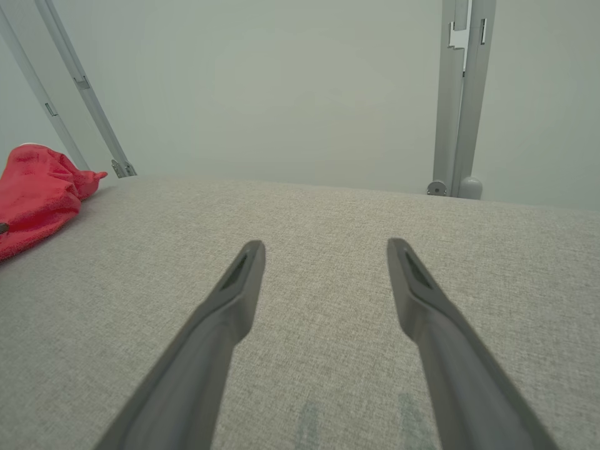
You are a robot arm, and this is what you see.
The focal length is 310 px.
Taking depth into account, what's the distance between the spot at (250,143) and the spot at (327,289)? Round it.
0.60 meters
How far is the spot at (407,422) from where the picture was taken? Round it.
0.14 meters
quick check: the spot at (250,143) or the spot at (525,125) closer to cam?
the spot at (525,125)
